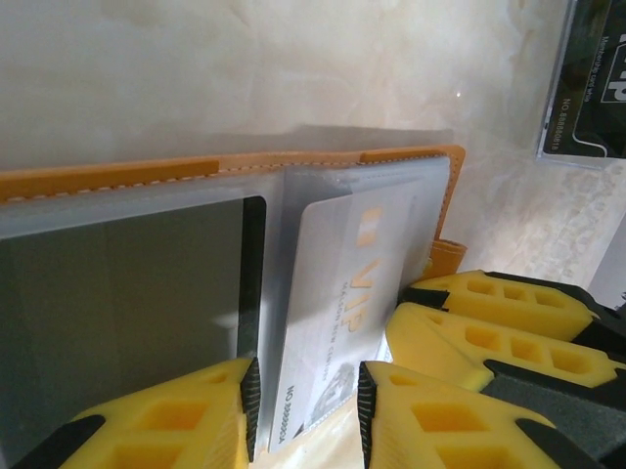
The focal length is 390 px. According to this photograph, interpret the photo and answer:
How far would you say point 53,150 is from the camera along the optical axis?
63 millimetres

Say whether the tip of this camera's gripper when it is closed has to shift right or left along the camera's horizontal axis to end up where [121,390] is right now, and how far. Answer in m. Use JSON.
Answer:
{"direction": "left", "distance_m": 0.039}

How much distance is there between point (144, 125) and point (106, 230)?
0.068ft

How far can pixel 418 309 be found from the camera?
13.0cm

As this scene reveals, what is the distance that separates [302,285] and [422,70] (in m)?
0.077

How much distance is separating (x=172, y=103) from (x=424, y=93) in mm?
84

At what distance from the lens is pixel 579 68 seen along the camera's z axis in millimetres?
182

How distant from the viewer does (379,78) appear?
108 mm

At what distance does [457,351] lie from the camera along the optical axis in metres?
0.109

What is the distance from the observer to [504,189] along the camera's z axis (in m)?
0.200

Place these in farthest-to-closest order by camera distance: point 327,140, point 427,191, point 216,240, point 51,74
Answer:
1. point 427,191
2. point 327,140
3. point 216,240
4. point 51,74

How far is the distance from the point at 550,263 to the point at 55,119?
14.85 inches

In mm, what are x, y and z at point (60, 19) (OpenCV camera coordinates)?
(-37, -33, 57)

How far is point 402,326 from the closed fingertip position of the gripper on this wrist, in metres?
0.048

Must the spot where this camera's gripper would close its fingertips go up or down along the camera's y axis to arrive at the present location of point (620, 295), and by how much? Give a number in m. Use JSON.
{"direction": "down", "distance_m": 0.055}

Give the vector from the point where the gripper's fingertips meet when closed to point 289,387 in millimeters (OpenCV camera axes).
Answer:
(-6, 9, 18)

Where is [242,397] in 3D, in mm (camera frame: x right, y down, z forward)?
(-13, 31, 74)

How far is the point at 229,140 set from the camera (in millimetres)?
84

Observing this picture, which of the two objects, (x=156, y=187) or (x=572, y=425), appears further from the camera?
(x=572, y=425)

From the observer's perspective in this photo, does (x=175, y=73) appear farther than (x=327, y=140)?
No

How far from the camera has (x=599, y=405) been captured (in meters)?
0.093

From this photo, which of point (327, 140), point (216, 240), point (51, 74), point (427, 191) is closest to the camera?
point (51, 74)

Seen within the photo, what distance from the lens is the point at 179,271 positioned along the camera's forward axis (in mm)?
78

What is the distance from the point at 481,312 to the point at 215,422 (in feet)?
0.359

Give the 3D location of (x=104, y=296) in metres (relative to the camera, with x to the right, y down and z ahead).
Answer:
(-0.037, 0.011, 0.070)

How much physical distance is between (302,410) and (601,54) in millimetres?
202

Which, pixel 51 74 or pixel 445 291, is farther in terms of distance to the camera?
pixel 445 291
